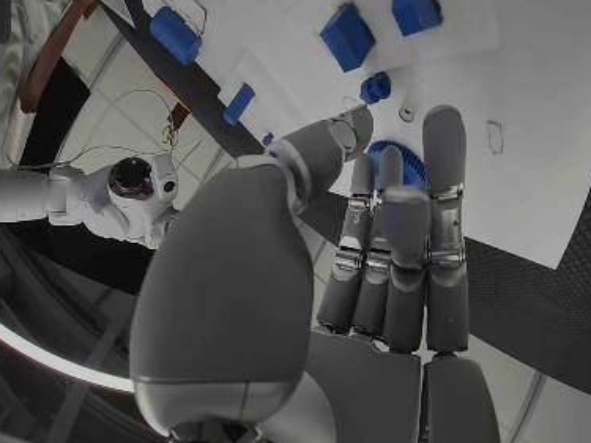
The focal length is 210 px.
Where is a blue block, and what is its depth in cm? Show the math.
Pixel: (345, 35)
Endpoints: (334, 15), (363, 61)
Size in the image = √((363 − 334)² + (61 − 15)²) = 54 px
Actual size ≈ 2.2 cm
Distance = focal length × actual size / size in the image = 210 × 2.2 / 54 = 8.6 cm
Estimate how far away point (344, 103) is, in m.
0.16
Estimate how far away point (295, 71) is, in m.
0.16
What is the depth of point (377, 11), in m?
0.08
